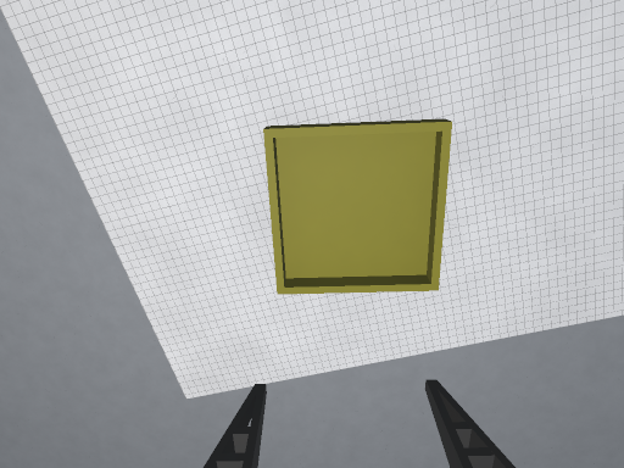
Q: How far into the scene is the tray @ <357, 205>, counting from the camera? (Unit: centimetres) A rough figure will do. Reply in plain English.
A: Roughly 38 centimeters from the viewpoint.
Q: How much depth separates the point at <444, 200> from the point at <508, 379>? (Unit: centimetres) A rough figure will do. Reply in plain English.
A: By about 107 centimeters.
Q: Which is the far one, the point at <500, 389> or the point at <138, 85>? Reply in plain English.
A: The point at <500, 389>, I'd say.
